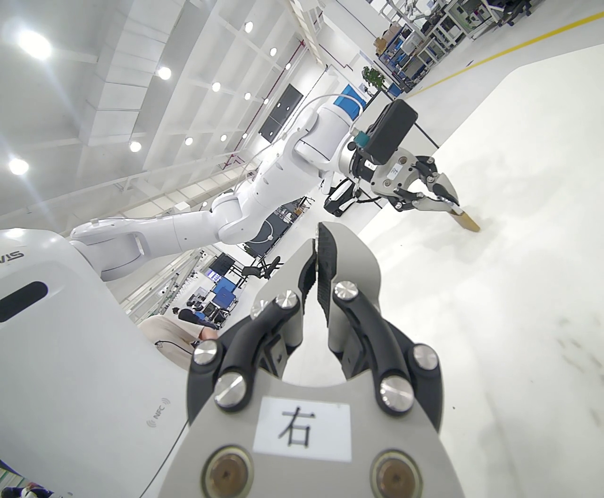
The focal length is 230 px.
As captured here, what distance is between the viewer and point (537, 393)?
0.483 feet

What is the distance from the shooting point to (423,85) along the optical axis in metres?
4.995

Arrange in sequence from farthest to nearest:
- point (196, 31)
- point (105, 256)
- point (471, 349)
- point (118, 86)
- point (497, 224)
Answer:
1. point (196, 31)
2. point (118, 86)
3. point (105, 256)
4. point (497, 224)
5. point (471, 349)

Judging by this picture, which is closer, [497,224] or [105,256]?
[497,224]

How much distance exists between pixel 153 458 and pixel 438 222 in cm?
53.8

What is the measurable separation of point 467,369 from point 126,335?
450 millimetres

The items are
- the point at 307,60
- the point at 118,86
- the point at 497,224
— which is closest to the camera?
the point at 497,224

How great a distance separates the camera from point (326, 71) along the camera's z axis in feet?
19.511

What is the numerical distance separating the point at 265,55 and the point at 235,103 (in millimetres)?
1280

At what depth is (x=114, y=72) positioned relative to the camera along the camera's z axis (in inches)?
108.21

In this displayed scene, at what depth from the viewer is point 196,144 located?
17.353 ft

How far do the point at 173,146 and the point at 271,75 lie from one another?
3.391 metres

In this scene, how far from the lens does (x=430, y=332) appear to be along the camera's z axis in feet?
0.875

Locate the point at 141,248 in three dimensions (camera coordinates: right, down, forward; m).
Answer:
(-0.328, 0.016, 0.454)

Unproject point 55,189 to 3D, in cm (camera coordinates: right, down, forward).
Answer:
(-374.2, -78.8, 316.2)

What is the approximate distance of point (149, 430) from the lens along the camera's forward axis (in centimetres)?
27.4

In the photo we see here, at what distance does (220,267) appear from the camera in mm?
4921

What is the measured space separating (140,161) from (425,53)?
6628mm

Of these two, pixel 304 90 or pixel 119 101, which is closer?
pixel 119 101

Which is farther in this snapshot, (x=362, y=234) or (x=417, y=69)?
(x=417, y=69)

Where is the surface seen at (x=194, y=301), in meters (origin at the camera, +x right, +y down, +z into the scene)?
(-2.185, 1.248, 4.594)

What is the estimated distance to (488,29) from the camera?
143.61 inches

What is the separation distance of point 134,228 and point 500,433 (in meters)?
0.583
